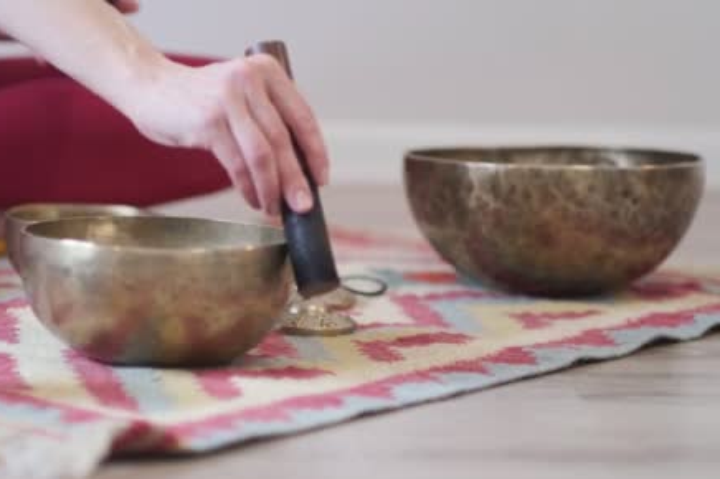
> Estimate depth: the brass singing bowl seen at <555, 213>. Use m.
1.71 meters
> Distance from camera to the bowl rim seen at <511, 147>: does it exceed 0.8 meters? Yes or no?
yes
> The black mallet handle seen at <306, 223> closer than 2.2 meters to the lens? Yes or no?
yes
> Which of the surface at <463, 420> and the surface at <10, 146> is at the greater distance from the camera?
the surface at <10, 146>
> Let me know the depth of the surface at <258, 256>. Use m.
1.40 meters
